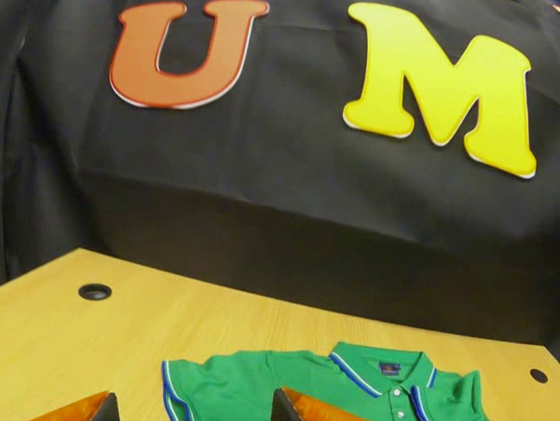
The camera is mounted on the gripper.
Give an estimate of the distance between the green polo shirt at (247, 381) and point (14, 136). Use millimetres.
688mm

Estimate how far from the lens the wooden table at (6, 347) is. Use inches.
7.6in

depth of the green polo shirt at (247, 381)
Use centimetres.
26.8cm

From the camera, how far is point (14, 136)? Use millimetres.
437mm

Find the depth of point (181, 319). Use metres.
0.365m

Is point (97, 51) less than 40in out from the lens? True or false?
True

